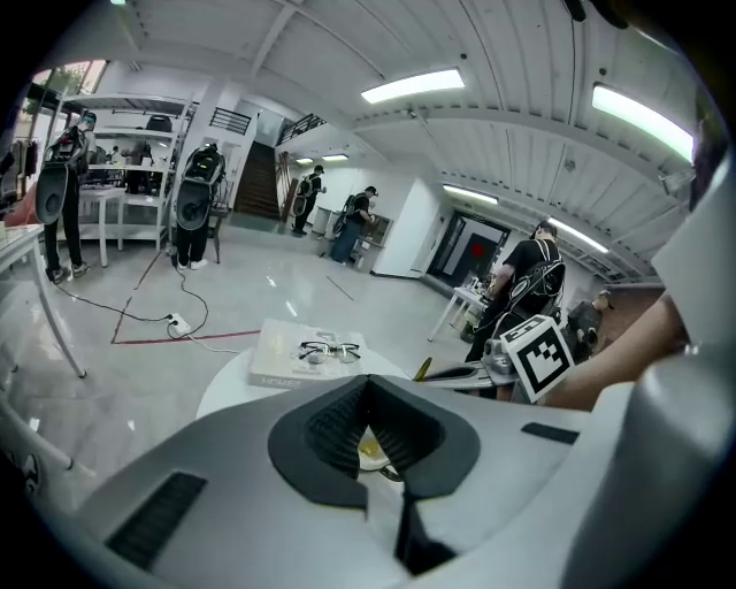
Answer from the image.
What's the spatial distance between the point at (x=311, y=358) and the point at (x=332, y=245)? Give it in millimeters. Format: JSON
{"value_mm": 3569}

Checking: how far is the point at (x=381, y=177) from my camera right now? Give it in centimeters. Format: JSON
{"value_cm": 356}

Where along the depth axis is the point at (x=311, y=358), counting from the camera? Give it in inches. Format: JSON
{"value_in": 14}

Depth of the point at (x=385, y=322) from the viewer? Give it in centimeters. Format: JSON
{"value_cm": 224}

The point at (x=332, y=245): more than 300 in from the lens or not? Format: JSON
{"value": false}

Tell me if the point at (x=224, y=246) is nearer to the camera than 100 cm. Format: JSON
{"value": false}

